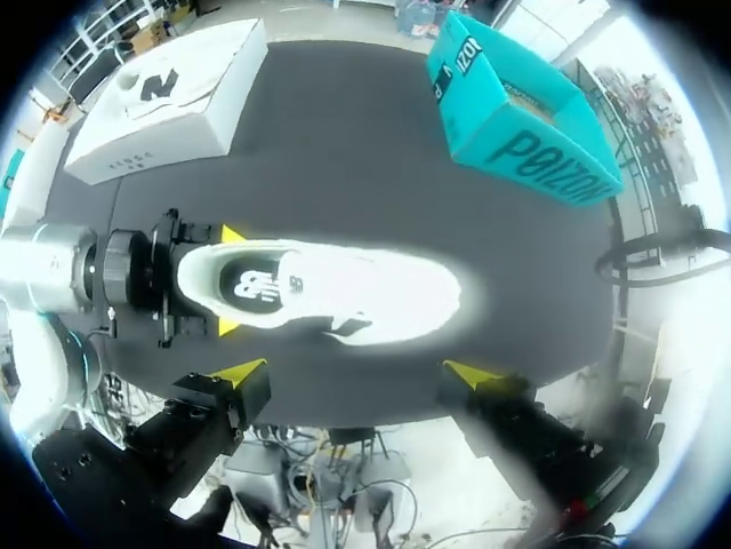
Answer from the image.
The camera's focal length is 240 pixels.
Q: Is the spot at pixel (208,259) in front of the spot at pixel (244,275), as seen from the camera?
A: yes
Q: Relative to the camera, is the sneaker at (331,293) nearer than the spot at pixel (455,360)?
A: yes
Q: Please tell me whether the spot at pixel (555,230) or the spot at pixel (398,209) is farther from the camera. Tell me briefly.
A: The farther one is the spot at pixel (555,230).
